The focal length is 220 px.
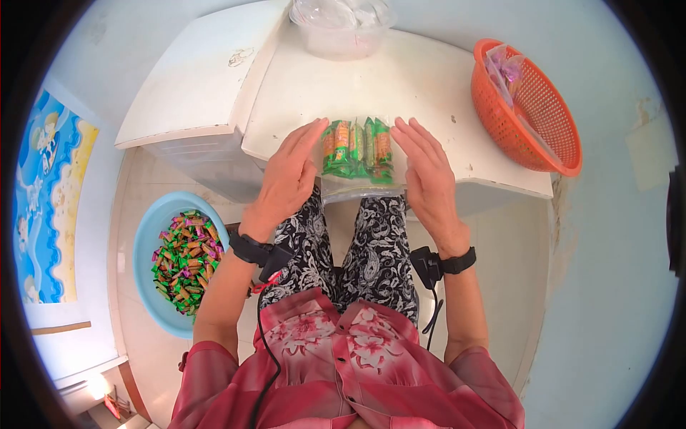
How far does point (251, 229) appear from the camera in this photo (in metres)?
0.292

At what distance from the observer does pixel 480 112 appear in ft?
1.196

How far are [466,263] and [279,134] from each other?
1.214 feet

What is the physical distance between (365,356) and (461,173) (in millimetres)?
361

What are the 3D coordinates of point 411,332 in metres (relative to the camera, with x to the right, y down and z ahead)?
(0.141, 0.253, 0.447)

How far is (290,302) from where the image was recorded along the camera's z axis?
1.425ft

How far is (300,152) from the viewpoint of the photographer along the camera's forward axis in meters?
0.276

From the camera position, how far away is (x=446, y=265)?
30.3 cm

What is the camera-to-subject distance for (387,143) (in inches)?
12.85

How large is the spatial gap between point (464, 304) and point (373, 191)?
230 mm

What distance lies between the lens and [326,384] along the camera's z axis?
0.207 metres

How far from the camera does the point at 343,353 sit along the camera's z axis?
0.281 metres

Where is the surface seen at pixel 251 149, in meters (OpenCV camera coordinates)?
(-0.174, -0.127, 0.347)

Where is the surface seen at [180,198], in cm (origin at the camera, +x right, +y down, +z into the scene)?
(-52.3, -7.2, 53.0)

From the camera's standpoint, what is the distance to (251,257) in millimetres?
294

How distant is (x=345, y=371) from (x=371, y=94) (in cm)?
47.2

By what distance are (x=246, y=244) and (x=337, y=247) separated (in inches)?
29.13
